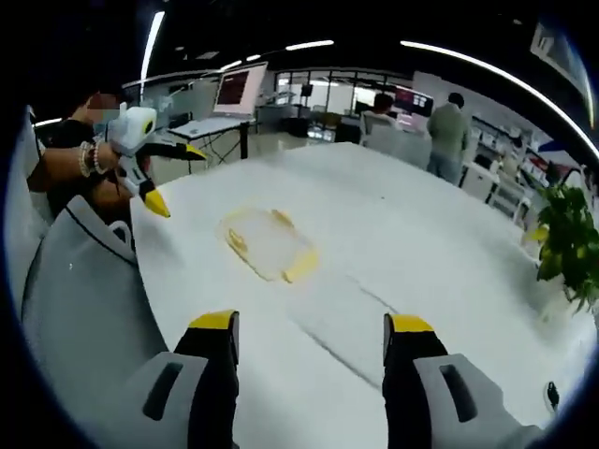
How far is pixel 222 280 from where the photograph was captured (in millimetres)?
264

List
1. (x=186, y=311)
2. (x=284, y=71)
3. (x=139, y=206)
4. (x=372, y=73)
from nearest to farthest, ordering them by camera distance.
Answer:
(x=186, y=311)
(x=139, y=206)
(x=372, y=73)
(x=284, y=71)

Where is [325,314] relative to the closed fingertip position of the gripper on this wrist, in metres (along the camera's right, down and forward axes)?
(0.013, 0.058, 0.113)

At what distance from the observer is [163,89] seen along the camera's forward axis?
3.220m

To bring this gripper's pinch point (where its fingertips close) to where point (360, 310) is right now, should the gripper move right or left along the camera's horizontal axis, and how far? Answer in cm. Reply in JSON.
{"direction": "right", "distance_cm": 6.4}

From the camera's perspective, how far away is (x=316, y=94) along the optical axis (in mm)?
4666

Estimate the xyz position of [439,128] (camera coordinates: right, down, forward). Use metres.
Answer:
(1.716, -1.284, 1.887)

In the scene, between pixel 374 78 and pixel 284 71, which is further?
pixel 284 71

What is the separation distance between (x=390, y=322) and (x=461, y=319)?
27.7 cm

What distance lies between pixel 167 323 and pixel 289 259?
0.696 feet

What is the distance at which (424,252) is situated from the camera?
36.4 centimetres

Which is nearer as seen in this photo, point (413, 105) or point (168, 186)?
point (168, 186)

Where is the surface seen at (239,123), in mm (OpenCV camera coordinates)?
(-242, -379, 612)

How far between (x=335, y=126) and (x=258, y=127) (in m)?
2.031

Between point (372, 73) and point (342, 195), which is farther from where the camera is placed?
point (372, 73)

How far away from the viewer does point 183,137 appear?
52.4 centimetres

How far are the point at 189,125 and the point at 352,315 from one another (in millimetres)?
839

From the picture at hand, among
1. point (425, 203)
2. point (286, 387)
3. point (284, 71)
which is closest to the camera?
point (286, 387)

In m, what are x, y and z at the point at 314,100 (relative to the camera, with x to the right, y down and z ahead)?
(0.244, -3.601, 4.752)

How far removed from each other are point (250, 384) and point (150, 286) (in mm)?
208

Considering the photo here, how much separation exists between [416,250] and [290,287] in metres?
0.271

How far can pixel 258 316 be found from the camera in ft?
0.745

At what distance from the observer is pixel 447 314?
23.9 cm

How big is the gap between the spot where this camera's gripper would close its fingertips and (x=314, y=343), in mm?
113

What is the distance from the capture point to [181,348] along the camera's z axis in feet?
0.203

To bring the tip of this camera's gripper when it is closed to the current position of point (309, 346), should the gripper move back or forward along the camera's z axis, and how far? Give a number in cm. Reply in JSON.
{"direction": "forward", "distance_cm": 7.4}

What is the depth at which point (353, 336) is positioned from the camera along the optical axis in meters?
0.216
